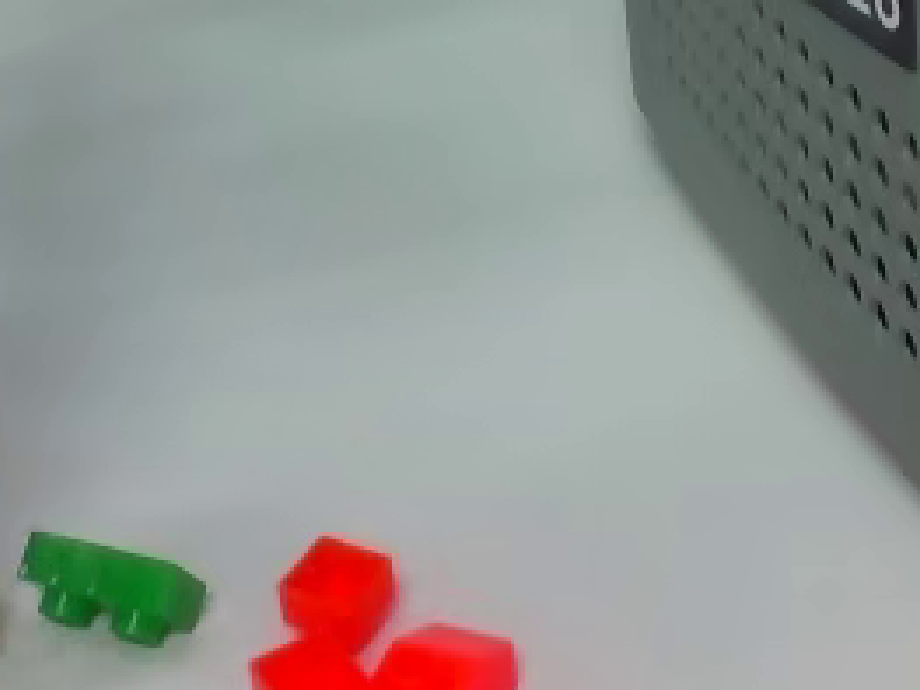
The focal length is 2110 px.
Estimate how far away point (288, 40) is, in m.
0.605
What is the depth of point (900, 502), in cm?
40.1
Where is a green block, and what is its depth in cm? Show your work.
Position in the image: (89, 579)
Opposite edges: (24, 571), (201, 613)
Apparent size = sqrt((201 - 24)^2 + (613 - 571)^2) = 182 px
True size: about 3.4 cm
Depth = focal length * true size / apparent size = 2110 * 3.4 / 182 = 39.4 cm
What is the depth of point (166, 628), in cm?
38.9
